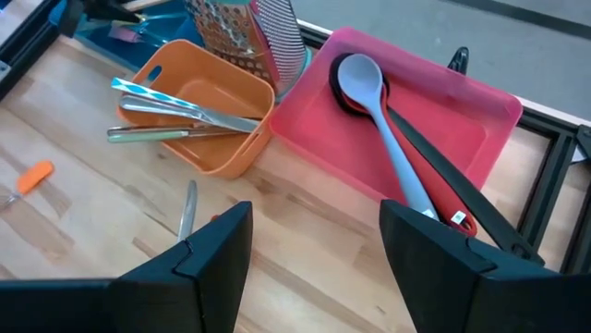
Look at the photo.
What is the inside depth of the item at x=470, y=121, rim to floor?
Approx. 5.7 centimeters.
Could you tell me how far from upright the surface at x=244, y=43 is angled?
Approx. 6 degrees.
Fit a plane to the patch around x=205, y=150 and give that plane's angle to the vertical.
Approx. 86 degrees.
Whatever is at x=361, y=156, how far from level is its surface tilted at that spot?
Approx. 3 degrees.
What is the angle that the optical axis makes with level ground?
Approx. 70 degrees.
